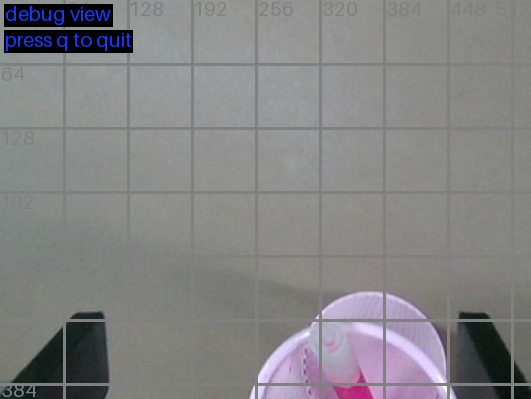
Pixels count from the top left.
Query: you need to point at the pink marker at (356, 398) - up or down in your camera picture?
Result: down
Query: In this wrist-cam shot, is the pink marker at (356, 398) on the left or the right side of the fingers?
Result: right
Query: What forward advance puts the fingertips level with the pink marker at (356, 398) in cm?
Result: 9.9cm
